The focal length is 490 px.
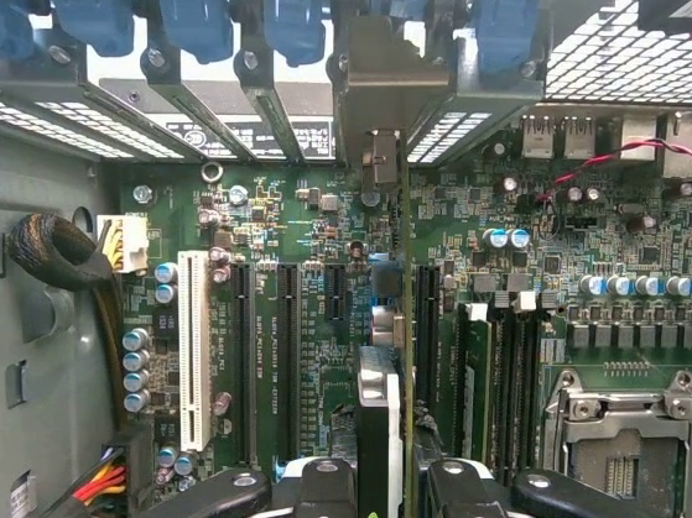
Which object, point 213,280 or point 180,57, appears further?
point 213,280

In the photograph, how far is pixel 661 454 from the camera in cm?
22.1

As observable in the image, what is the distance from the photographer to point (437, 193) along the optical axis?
218 mm

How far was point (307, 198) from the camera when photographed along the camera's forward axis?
21.8 centimetres

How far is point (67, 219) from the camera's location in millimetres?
189

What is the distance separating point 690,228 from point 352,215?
156 millimetres

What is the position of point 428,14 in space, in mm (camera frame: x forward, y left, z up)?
(104, -18, 52)

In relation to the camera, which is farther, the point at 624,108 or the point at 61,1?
the point at 624,108

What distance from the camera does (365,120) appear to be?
0.444ft

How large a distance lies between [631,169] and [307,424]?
0.181m

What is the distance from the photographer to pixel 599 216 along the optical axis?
218 millimetres

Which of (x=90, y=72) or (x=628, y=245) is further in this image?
(x=628, y=245)

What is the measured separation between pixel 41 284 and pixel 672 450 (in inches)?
10.95

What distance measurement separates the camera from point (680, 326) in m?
0.216

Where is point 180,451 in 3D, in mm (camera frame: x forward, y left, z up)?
(216, 75, -87)

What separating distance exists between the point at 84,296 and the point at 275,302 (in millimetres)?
79

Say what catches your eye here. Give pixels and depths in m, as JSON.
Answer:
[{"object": "gpu", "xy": [381, 428], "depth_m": 0.128}, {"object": "green motherboard", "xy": [308, 235], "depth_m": 0.218}, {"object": "metal chip socket", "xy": [617, 433], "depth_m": 0.217}]

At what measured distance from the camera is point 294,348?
21.8 centimetres
